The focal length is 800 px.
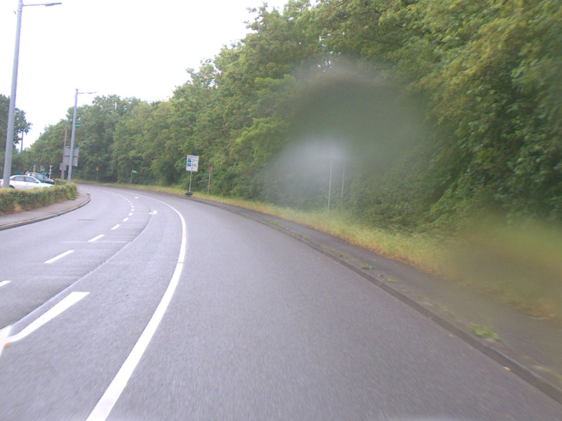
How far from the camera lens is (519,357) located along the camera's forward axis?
7.04 m

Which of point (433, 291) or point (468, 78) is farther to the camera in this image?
point (468, 78)

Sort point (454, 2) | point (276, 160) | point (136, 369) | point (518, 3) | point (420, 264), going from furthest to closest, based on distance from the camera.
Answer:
point (276, 160)
point (454, 2)
point (420, 264)
point (518, 3)
point (136, 369)

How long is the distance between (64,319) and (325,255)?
32.5 ft

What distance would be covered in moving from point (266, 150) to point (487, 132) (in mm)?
30687

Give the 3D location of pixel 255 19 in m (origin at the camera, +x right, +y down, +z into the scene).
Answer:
(-1.72, -12.26, 53.28)

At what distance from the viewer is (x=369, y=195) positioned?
3164cm

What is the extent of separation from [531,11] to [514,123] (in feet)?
6.25

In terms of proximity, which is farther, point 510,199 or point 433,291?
point 510,199

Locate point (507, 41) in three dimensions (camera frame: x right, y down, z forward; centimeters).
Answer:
(393, -280, 1381)

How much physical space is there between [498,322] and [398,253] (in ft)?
27.8

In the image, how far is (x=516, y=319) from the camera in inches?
361

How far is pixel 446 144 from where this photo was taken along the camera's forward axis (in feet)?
72.4

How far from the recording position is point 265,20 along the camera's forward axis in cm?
5409

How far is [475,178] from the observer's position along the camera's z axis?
19015 millimetres

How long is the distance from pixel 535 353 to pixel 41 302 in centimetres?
640

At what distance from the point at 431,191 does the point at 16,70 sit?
20.6m

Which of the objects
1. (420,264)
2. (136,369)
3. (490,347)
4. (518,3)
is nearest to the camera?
(136,369)

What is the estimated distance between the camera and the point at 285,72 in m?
53.1

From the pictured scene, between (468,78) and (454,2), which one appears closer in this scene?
(468,78)

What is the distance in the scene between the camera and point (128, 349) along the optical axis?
298 inches

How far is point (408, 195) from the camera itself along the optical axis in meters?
26.1

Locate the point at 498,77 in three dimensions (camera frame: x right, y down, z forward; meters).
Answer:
(3.98, -2.32, 14.55)
